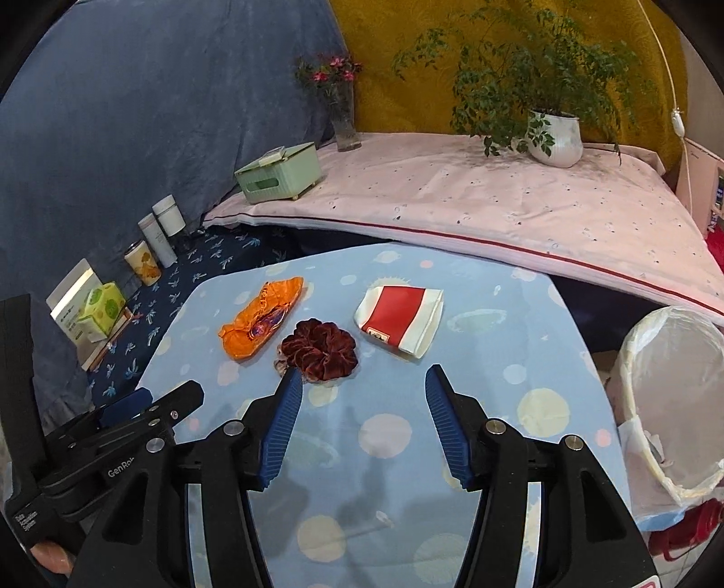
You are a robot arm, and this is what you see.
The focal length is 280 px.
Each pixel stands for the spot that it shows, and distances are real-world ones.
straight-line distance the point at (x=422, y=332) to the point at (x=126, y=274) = 37.7 inches
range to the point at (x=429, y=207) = 17.0 inches
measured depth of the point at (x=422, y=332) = 10.9 inches
